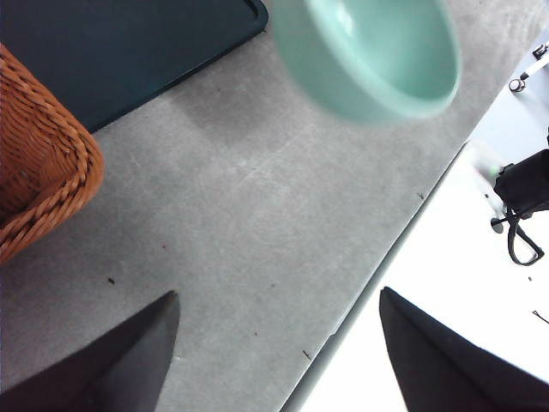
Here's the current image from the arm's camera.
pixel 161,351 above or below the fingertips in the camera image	Below.
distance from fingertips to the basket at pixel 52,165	0.20 meters.
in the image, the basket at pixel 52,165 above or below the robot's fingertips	Above.
